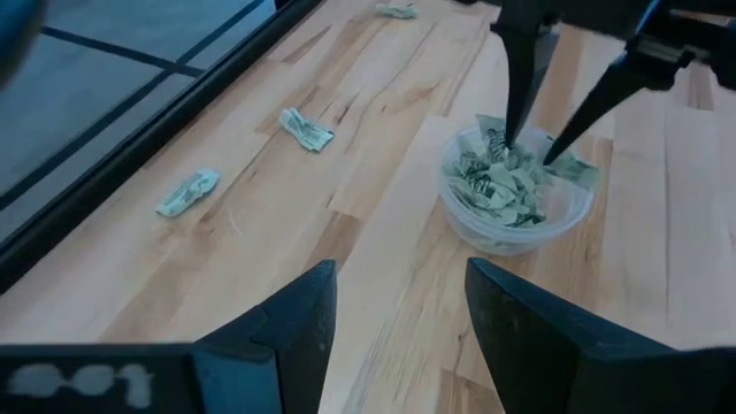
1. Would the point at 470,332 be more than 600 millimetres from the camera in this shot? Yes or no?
no
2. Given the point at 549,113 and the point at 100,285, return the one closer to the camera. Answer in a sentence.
The point at 100,285 is closest.
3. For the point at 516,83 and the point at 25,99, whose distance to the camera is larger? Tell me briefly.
The point at 25,99.
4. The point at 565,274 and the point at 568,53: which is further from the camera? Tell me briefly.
Looks like the point at 568,53.
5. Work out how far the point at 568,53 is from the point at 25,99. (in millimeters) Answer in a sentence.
They're about 2412 millimetres apart.
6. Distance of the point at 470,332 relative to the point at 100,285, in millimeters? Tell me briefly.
Best guess: 272 millimetres.
